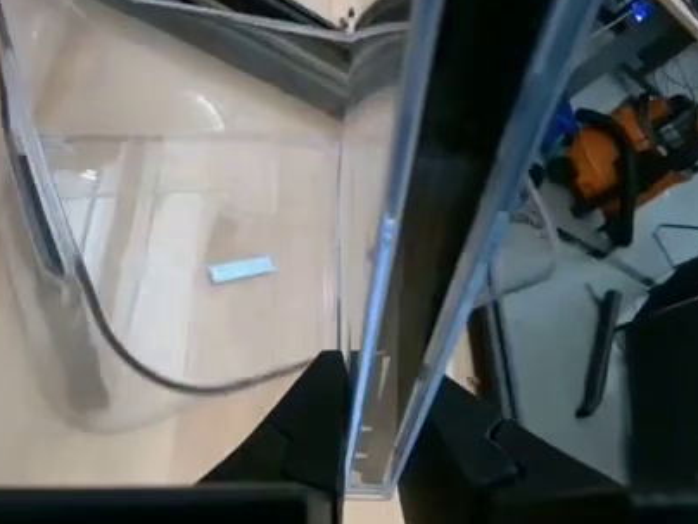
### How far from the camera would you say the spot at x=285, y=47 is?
About 0.382 m

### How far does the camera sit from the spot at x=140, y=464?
About 0.226 m

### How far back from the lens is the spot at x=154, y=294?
About 0.262 m

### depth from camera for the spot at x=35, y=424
About 0.208 m

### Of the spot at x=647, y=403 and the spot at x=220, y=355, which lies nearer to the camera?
The spot at x=220, y=355

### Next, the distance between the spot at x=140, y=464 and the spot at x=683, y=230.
About 3.262 m

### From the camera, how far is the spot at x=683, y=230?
About 2.951 m

